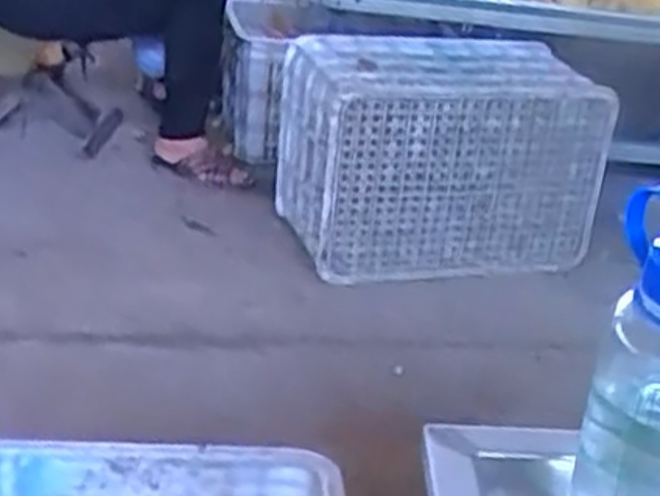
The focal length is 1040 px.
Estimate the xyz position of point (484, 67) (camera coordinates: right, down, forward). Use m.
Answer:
(0.266, -0.309, 1.783)

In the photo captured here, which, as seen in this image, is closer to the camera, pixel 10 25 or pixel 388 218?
pixel 388 218

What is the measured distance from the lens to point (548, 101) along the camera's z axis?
1664mm

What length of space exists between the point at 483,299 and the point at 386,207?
0.757 ft

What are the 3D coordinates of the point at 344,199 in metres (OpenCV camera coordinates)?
(0.025, -0.079, 1.725)

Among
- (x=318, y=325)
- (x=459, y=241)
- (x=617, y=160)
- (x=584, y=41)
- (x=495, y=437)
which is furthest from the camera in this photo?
(x=617, y=160)

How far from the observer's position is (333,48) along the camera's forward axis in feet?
5.93

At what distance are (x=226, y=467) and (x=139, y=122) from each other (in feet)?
4.87

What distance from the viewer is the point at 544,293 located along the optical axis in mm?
1765

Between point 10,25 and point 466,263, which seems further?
point 10,25

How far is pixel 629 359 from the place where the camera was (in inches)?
20.75

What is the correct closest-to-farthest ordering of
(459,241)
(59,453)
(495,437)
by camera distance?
(495,437) → (59,453) → (459,241)

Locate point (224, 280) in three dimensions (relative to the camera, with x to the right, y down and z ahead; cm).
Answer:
(-17.2, 5.4, 173.6)

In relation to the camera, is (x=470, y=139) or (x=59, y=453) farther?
(x=470, y=139)

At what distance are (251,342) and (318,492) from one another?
70.7 centimetres

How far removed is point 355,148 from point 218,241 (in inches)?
13.90

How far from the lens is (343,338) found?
158.8 centimetres

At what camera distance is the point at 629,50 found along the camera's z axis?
6.548ft

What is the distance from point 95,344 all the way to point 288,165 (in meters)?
0.53

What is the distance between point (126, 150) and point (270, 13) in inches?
18.37

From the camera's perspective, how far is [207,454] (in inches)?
33.85

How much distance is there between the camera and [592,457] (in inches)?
23.43

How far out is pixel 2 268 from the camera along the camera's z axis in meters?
1.71
